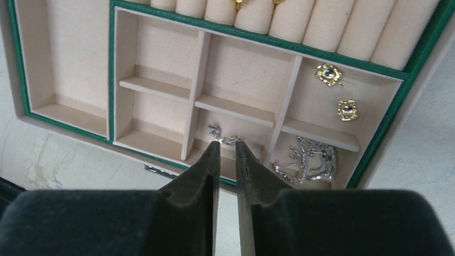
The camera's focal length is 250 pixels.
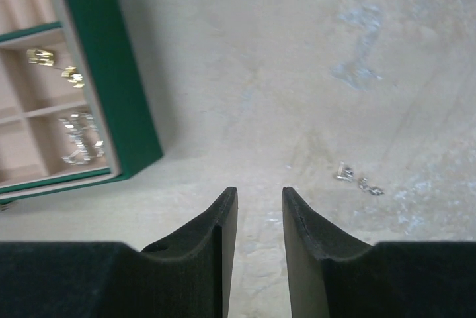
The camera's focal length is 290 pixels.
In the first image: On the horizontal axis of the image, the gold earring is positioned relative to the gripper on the right.
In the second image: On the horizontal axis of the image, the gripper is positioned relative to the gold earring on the right.
